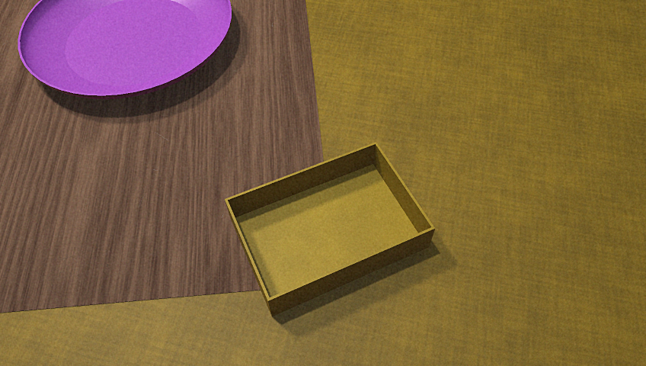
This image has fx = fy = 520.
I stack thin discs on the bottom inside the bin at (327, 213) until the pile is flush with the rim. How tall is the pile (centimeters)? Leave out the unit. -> 2.6
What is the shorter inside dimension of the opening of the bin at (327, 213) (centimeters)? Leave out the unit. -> 8.3
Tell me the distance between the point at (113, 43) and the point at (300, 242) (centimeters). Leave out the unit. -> 29.6
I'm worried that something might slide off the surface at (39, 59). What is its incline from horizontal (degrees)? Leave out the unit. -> 30
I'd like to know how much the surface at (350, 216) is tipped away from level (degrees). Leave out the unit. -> 0
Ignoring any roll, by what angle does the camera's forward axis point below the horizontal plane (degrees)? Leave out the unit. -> 55
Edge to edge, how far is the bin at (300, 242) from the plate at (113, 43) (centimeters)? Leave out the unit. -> 14.0
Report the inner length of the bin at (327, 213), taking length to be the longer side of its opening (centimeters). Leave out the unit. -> 12.2
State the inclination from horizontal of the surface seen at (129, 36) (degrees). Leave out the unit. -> 0
